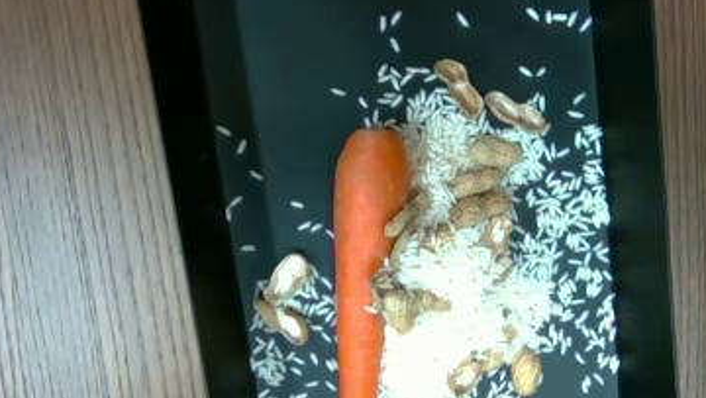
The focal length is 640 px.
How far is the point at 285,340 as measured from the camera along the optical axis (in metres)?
0.289

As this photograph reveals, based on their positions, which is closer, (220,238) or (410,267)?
(410,267)

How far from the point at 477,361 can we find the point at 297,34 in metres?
0.163

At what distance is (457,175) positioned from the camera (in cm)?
27.1

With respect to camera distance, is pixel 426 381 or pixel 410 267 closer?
pixel 410 267

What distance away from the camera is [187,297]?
0.962ft

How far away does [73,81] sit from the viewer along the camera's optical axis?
28.9cm

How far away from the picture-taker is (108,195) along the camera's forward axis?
0.292 m

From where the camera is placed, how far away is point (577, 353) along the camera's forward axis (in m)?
0.282

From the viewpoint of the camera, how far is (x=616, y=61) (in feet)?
0.886

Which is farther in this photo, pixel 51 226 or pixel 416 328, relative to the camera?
pixel 51 226

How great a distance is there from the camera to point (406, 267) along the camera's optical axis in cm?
25.8

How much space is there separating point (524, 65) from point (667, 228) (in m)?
0.095

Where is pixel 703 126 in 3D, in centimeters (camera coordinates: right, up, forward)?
(15.0, 3.1, 27.4)

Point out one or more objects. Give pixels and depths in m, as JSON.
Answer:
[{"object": "carrot", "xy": [363, 279], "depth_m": 0.261}, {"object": "black tray", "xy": [199, 191], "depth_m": 0.281}]

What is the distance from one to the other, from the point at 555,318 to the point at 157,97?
0.198 meters

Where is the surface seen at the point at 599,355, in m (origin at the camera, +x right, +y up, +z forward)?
(0.111, -0.071, 0.281)

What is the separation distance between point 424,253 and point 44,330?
185 mm
